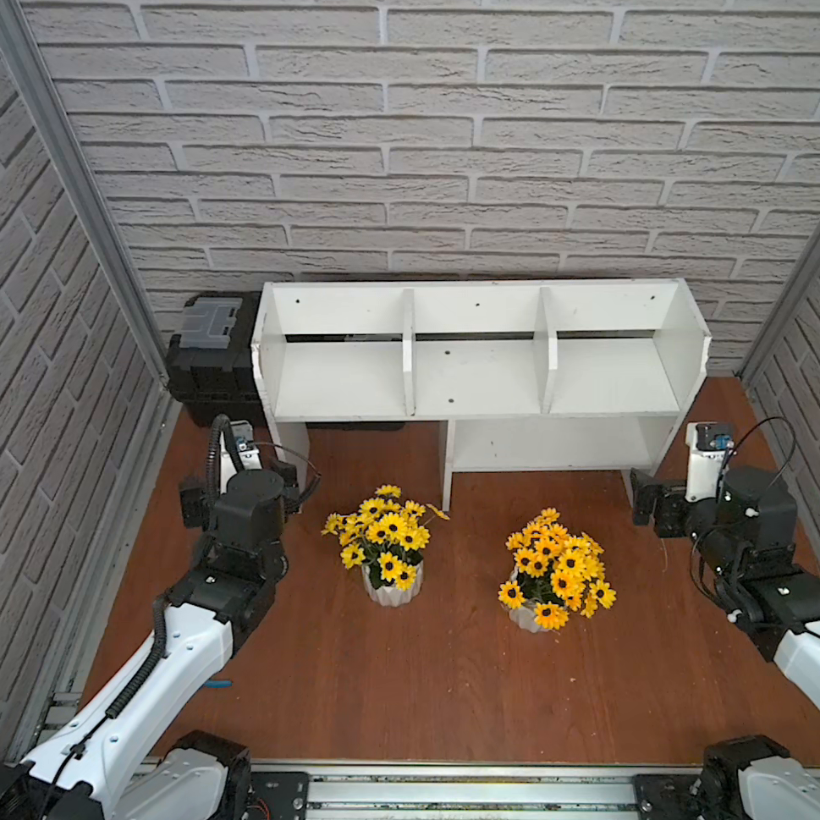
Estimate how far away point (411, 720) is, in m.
0.827
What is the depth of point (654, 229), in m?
1.036
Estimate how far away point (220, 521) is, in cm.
60.3
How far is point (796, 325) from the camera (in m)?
1.126
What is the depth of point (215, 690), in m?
0.845
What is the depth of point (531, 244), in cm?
106.5
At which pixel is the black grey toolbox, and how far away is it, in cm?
(210, 364), 102.6 cm
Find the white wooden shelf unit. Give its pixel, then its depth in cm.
(524, 372), 89.4 cm
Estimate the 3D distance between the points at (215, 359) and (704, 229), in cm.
84.9
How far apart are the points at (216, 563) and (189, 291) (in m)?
0.685
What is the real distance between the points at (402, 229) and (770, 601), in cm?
78.2
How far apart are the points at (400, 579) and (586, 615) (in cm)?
24.9
